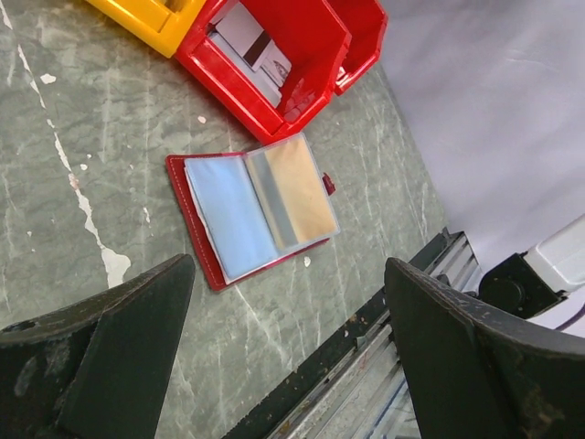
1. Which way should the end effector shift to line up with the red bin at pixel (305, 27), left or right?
Right.
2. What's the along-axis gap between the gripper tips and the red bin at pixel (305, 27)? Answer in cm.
33.7 cm.
